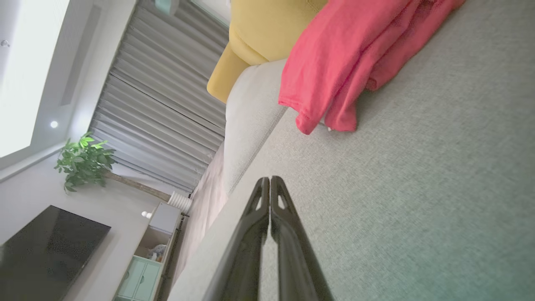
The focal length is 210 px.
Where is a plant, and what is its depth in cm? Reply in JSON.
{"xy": [83, 161], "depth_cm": 273.9}
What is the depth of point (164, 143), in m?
3.779
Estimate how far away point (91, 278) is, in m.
2.056
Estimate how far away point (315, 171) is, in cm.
23.1
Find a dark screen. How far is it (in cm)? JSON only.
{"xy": [46, 251], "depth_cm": 193.4}
